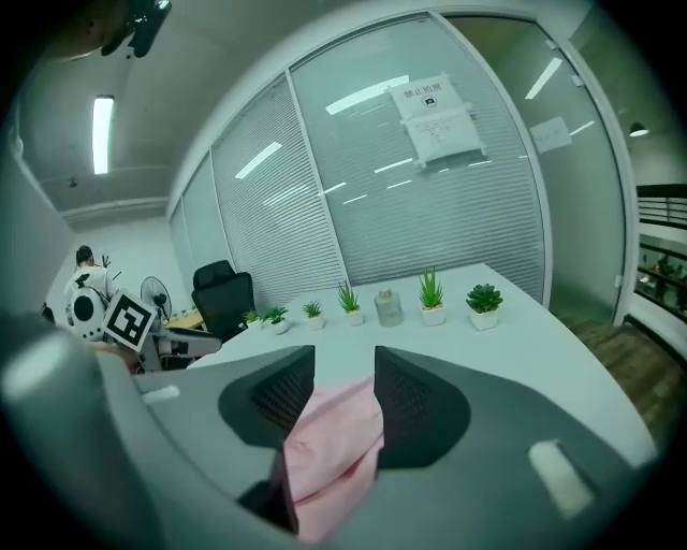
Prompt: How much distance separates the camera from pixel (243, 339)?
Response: 54.6 cm

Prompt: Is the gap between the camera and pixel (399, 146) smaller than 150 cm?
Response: yes

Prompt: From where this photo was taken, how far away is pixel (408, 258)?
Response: 78.1 cm

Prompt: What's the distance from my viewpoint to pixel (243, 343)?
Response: 51.9 cm

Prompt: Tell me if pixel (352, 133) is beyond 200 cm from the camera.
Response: no

